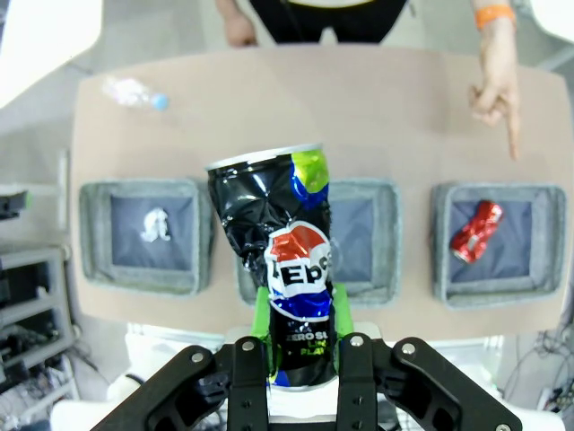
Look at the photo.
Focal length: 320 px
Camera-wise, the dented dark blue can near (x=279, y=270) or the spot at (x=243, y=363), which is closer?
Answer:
The spot at (x=243, y=363).
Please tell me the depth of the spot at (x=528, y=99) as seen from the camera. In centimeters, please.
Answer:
54.8 cm.
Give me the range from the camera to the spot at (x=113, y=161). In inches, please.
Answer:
26.4 in.
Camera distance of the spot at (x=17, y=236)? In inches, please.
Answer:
69.2 in.
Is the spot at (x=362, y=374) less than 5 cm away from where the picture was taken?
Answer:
No.
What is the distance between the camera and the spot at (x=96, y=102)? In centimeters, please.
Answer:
66.9 cm.
